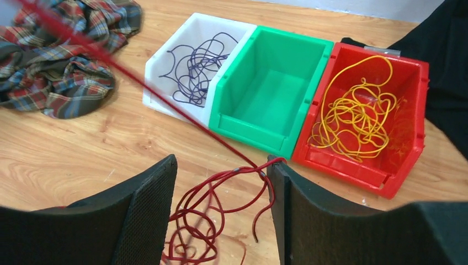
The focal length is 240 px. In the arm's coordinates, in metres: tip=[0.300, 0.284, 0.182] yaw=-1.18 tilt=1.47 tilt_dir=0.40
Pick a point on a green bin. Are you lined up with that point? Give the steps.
Green bin: at (248, 136)
Spot straight below the gripper: (239, 227)
Offset right in the picture ≈ 0.017 m
Offset up in the picture ≈ 0.106 m
Picture right, in the arm's axes = (cos(yaw), sin(yaw)) = (cos(-1.18), sin(-1.18)) = (0.381, -0.925)
Picture up, in the arm's axes = (-sin(yaw), cos(yaw)) = (0.925, 0.381)
Move = offset right × picture right + offset up × picture up = 0.017 × (0.381, -0.925) + 0.106 × (0.925, 0.381) = (0.105, 0.025) m
Goal = tip + move = (0.300, 0.284) + (0.105, 0.025) = (0.405, 0.309) m
Distance to move = √(0.105² + 0.025²) = 0.108 m
Lined up (within 0.02 m)? 0.108 ≥ 0.02, so no
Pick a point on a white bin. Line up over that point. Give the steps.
White bin: at (221, 20)
Spot straight below the gripper: (239, 227)
Offset right in the picture ≈ -0.020 m
Offset up in the picture ≈ 0.309 m
Picture right, in the arm's axes = (cos(yaw), sin(yaw)) = (cos(-1.18), sin(-1.18)) = (0.381, -0.925)
Picture up, in the arm's axes = (-sin(yaw), cos(yaw)) = (0.925, 0.381)
Move = offset right × picture right + offset up × picture up = -0.020 × (0.381, -0.925) + 0.309 × (0.925, 0.381) = (0.278, 0.136) m
Goal = tip + move = (0.300, 0.284) + (0.278, 0.136) = (0.578, 0.420) m
Distance to move = √(0.278² + 0.136²) = 0.309 m
Lined up before the move (within 0.02 m)? 0.309 ≥ 0.02, so no
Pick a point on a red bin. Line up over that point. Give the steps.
Red bin: at (353, 165)
Spot straight below the gripper: (239, 227)
Offset right in the picture ≈ 0.137 m
Offset up in the picture ≈ 0.054 m
Picture right, in the arm's axes = (cos(yaw), sin(yaw)) = (cos(-1.18), sin(-1.18)) = (0.381, -0.925)
Picture up, in the arm's axes = (-sin(yaw), cos(yaw)) = (0.925, 0.381)
Move = offset right × picture right + offset up × picture up = 0.137 × (0.381, -0.925) + 0.054 × (0.925, 0.381) = (0.102, -0.106) m
Goal = tip + move = (0.300, 0.284) + (0.102, -0.106) = (0.402, 0.178) m
Distance to move = √(0.102² + (-0.106)²) = 0.147 m
Lined up before the move (within 0.02 m)? 0.147 ≥ 0.02, so no
